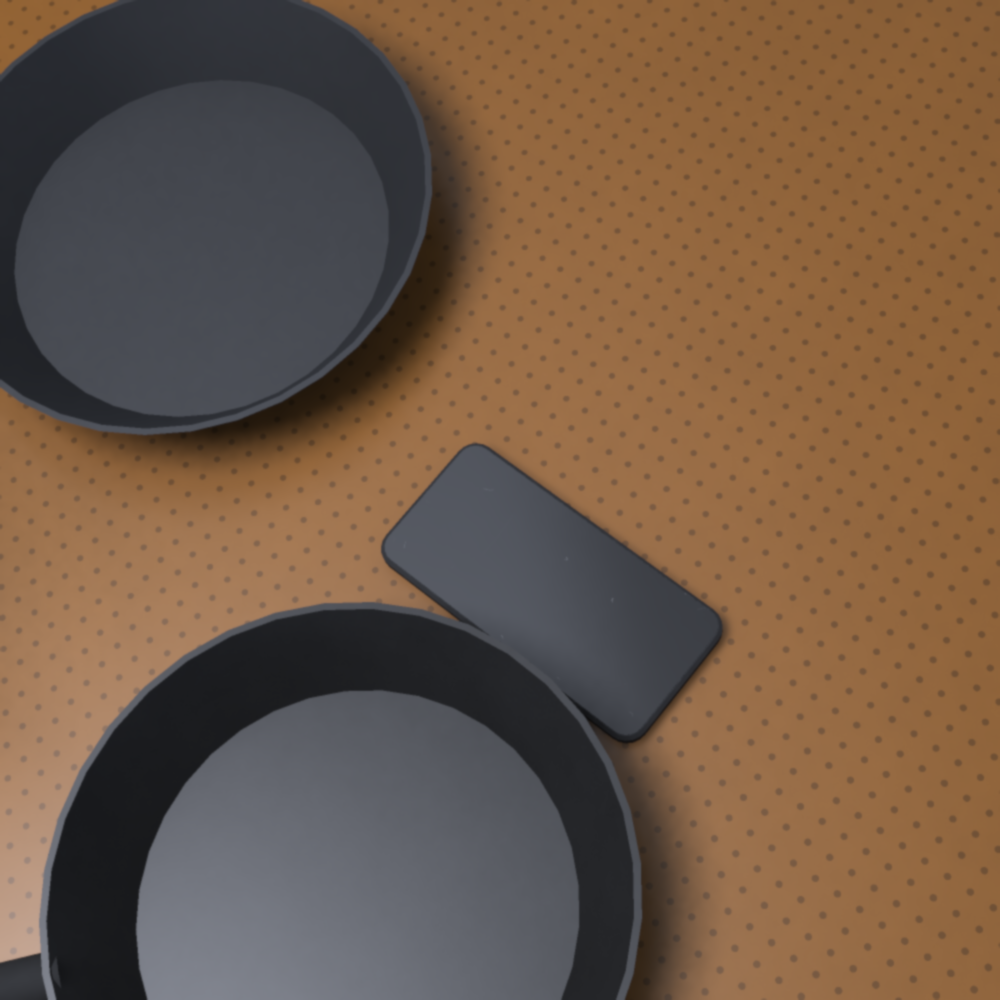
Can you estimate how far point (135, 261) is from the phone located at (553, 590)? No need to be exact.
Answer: 27 cm
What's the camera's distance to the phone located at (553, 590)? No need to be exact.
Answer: 76 cm
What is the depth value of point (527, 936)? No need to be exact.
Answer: 71 cm
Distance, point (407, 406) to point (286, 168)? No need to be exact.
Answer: 14 cm
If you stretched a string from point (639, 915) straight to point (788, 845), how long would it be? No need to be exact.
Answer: 8 cm
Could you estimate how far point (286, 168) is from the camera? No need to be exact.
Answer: 86 cm
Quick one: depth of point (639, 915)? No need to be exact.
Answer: 67 cm
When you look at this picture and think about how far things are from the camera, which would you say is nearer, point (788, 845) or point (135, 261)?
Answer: point (788, 845)
